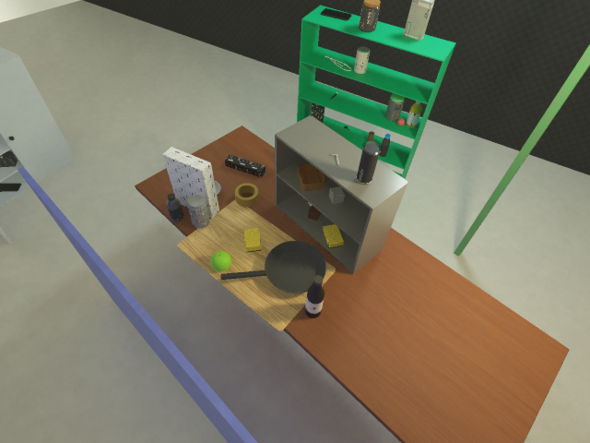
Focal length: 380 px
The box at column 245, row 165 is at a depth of 5.9 feet.
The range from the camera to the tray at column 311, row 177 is 5.0 feet.
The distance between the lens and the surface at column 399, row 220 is 8.4 feet.
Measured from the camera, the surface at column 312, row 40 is 6.9 feet away.
